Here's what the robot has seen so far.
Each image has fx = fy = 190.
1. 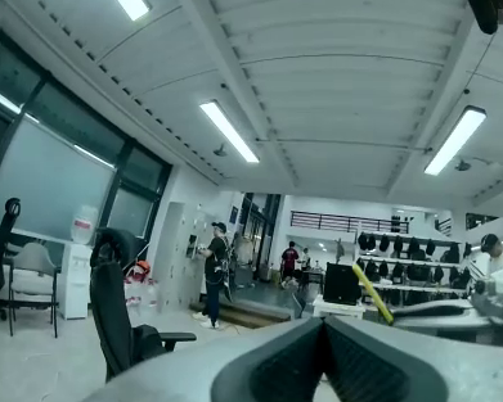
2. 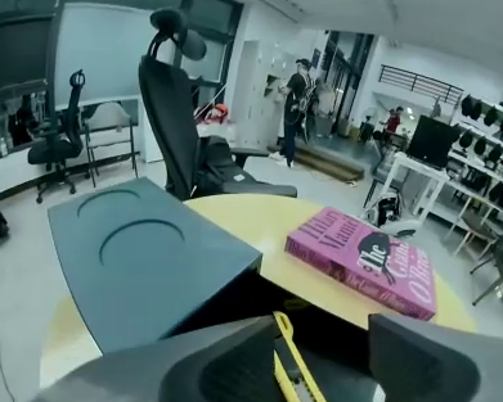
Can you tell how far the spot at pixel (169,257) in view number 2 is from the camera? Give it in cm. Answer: 18
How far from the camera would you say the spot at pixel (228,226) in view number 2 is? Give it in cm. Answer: 36
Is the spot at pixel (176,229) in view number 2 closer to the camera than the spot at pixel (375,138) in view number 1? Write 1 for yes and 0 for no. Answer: 1
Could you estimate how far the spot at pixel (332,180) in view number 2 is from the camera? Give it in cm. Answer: 277
